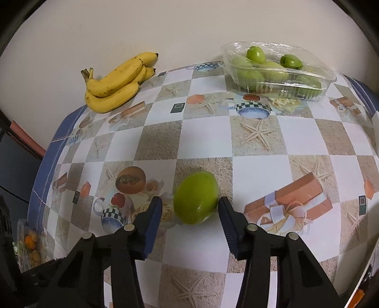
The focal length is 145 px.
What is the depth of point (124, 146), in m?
0.22
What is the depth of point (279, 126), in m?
0.16
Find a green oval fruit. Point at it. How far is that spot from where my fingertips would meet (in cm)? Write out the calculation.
Where the fingertips would meet: at (190, 203), depth ≈ 12.9 cm
Green oval fruit: at (195, 198), depth ≈ 11.5 cm
Ahead = object depth - fingertip depth = 11.5 - 12.9 = -1.4 cm
Right of the fingertips ≈ 0.4 cm
Down from the fingertips ≈ -0.8 cm
Total distance = √(ahead² + right² + down²) = √((-1.4)² + 0.4² + (-0.8)²) = 1.7 cm
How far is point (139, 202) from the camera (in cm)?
16.5
